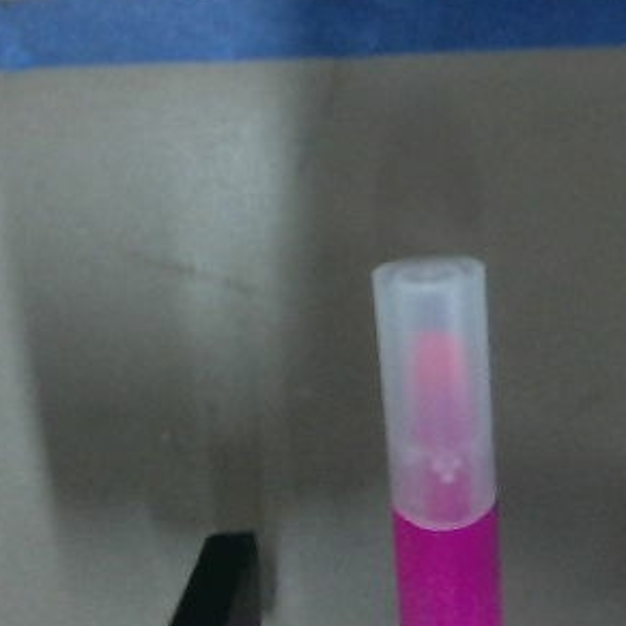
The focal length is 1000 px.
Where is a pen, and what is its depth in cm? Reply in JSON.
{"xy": [429, 297], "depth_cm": 14.0}
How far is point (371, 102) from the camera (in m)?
0.140
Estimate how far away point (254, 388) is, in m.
0.149
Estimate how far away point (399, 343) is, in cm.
14.2
